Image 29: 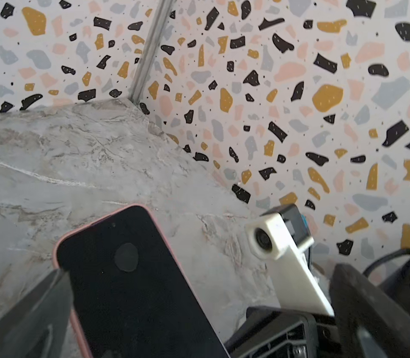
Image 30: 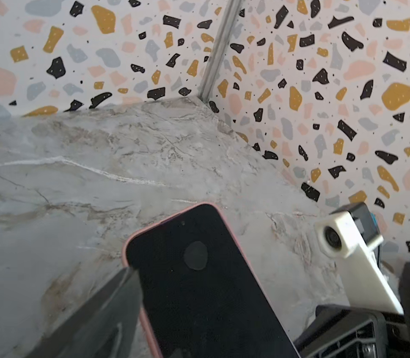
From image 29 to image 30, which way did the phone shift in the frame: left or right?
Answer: right
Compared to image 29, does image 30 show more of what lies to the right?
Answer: no
